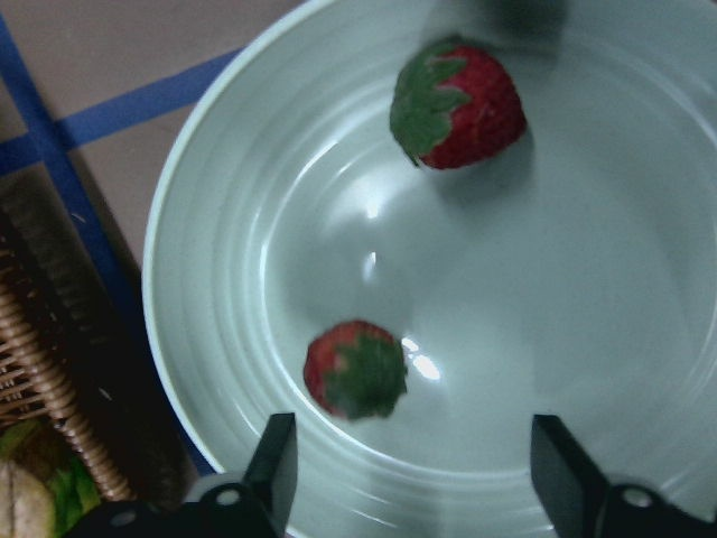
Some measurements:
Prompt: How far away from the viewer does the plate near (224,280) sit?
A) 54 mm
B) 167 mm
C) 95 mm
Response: B) 167 mm

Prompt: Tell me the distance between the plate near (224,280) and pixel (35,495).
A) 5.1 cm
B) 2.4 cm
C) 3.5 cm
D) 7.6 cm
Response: D) 7.6 cm

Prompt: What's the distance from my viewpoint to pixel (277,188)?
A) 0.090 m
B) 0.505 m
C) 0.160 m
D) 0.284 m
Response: C) 0.160 m

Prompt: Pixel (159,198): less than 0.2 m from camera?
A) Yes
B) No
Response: A) Yes

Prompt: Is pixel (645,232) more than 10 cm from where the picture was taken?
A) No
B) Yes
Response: B) Yes

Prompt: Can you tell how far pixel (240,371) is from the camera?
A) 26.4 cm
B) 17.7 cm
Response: B) 17.7 cm

